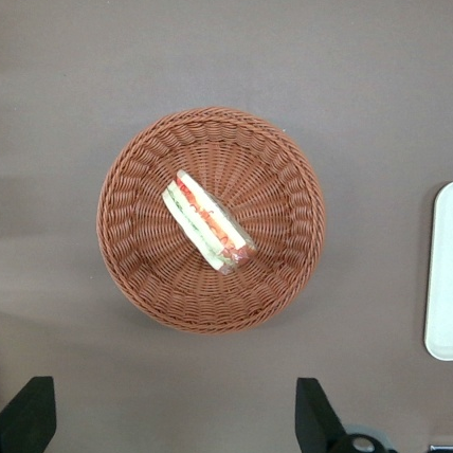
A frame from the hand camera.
(1) Determine the distance from the round reddish-brown wicker basket at (122, 273) to the sandwich at (206, 220). Measure in cm. Leave out the unit.
Solution: 14.7
(2) For my lab report, what is the width of the round reddish-brown wicker basket at (122, 273) in cm? Leave out the unit.
Solution: 29.1
(3) Quick one: depth of the sandwich at (206, 220) in cm? Leave out the unit.
Solution: 48.3
